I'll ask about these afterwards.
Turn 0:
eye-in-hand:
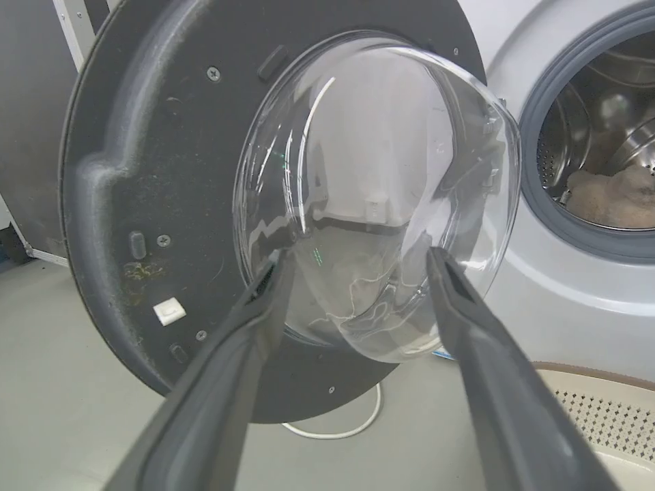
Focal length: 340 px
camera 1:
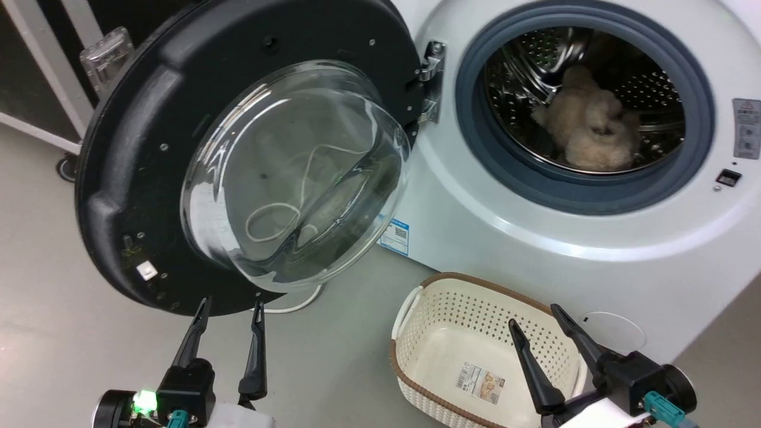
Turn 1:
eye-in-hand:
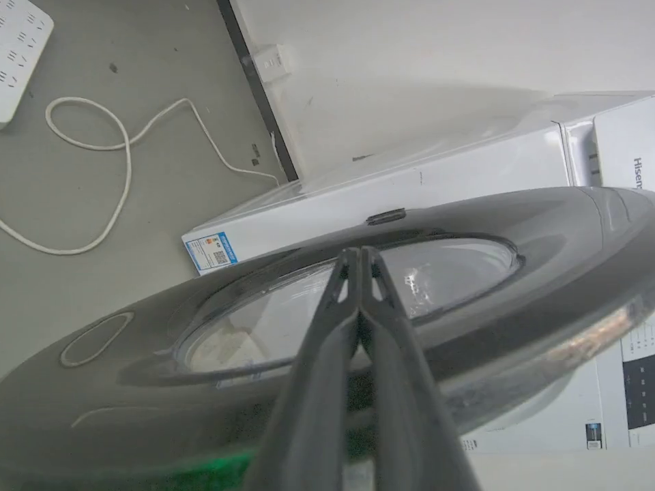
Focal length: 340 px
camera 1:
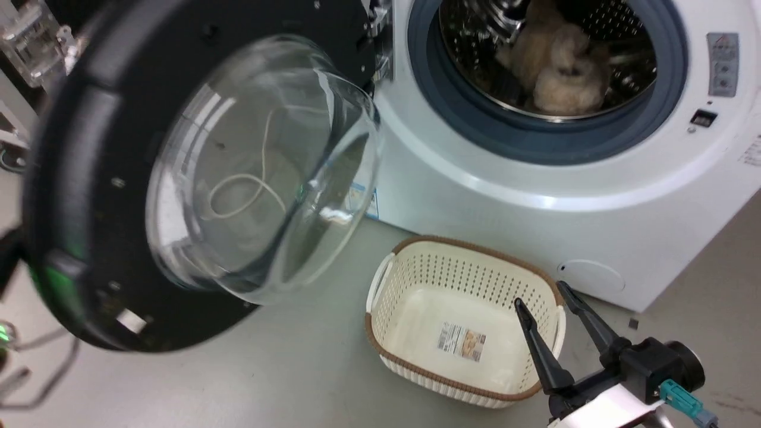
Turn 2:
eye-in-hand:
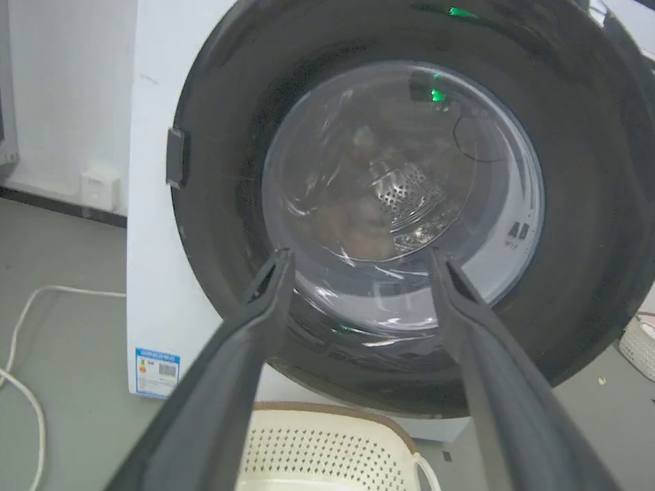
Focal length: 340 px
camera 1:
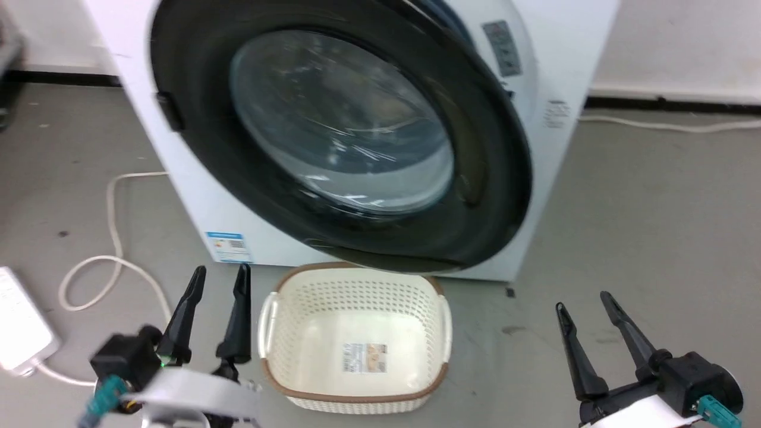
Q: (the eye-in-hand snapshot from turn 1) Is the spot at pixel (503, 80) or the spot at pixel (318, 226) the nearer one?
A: The spot at pixel (318, 226) is closest.
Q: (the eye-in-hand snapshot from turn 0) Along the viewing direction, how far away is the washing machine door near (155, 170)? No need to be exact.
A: Close to 20 cm.
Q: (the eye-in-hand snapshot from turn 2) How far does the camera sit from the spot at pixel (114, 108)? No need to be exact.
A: Close to 92 cm.
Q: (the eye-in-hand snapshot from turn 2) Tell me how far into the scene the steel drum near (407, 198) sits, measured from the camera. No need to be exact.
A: Estimated at 44 cm.
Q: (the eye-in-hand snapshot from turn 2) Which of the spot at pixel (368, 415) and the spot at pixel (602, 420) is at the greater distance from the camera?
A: I'd go with the spot at pixel (602, 420).
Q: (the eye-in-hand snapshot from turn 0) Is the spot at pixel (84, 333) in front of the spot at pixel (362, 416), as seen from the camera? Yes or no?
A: No
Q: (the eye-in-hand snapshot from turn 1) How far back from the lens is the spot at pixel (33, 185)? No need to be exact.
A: Looks like 55 cm.
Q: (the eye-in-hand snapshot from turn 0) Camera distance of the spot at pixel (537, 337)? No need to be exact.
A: Its depth is about 55 cm.
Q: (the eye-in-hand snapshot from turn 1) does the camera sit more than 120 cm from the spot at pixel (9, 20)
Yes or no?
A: No
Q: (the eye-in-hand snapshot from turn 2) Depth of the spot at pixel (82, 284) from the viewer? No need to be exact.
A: Approximately 84 cm.
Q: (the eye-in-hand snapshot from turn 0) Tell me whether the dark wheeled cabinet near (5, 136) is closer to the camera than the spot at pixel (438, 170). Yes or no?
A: No
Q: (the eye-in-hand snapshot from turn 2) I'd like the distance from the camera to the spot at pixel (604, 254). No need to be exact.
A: Close to 30 cm.
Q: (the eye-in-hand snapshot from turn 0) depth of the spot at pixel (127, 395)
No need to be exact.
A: Somewhere near 83 cm.
